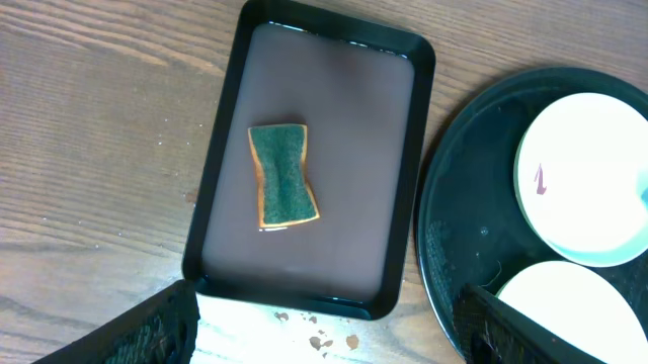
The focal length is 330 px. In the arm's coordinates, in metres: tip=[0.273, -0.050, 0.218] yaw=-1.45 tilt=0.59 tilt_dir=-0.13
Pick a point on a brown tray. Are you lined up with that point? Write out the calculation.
Brown tray: pixel (228, 152)
Spot straight below the gripper: (286, 242)
Offset right in the picture ≈ -0.058 m
Offset up in the picture ≈ 0.087 m
Picture right, in the arm's axes = (cos(yaw), sin(yaw)) = (cos(-1.45), sin(-1.45)) = (0.121, -0.993)
Picture up, in the arm's axes = (-sin(yaw), cos(yaw)) = (0.993, 0.121)
Move = offset right × picture right + offset up × picture up = -0.058 × (0.121, -0.993) + 0.087 × (0.993, 0.121) = (0.079, 0.068) m
Target = tip + move = (0.273, -0.050) + (0.079, 0.068) = (0.352, 0.018) m
Distance to move = √(0.079² + 0.068²) = 0.104 m
Lined up (within 0.02 m)? 0.104 ≥ 0.02, so no
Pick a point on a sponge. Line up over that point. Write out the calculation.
Sponge: pixel (285, 176)
Spot straight below the gripper: (286, 242)
Offset right in the picture ≈ -0.005 m
Offset up in the picture ≈ 0.062 m
Picture right, in the arm's axes = (cos(yaw), sin(yaw)) = (cos(-1.45), sin(-1.45)) = (0.121, -0.993)
Picture up, in the arm's axes = (-sin(yaw), cos(yaw)) = (0.993, 0.121)
Move = offset right × picture right + offset up × picture up = -0.005 × (0.121, -0.993) + 0.062 × (0.993, 0.121) = (0.061, 0.012) m
Target = tip + move = (0.273, -0.050) + (0.061, 0.012) = (0.334, -0.038) m
Distance to move = √(0.061² + 0.012²) = 0.062 m
Lined up already (within 0.02 m)? 0.062 ≥ 0.02, so no
